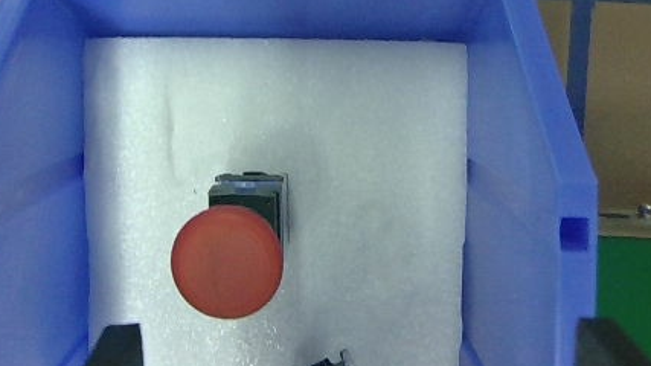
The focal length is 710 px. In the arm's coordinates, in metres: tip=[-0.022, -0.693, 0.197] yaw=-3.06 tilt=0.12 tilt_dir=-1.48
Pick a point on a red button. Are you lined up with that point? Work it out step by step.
Red button: pixel (227, 258)
Where the gripper would land: (330, 216)
Gap right in the image ≈ -0.037 m
Gap up in the image ≈ 0.000 m
Image right, in the arm's axes = (cos(yaw), sin(yaw)) = (cos(-3.06), sin(-3.06)) = (-0.997, -0.082)
Image up, in the arm's axes = (-sin(yaw), cos(yaw)) = (0.082, -0.997)
Move = gap right × image right + gap up × image up = -0.037 × (-0.997, -0.082) + 0.000 × (0.082, -0.997) = (0.037, 0.003) m
Target = tip + move = (-0.022, -0.693) + (0.037, 0.003) = (0.015, -0.690) m
Length of the move = √(0.037² + 0.003²) = 0.037 m
Lined up (within 0.02 m)? 0.037 ≥ 0.02, so no
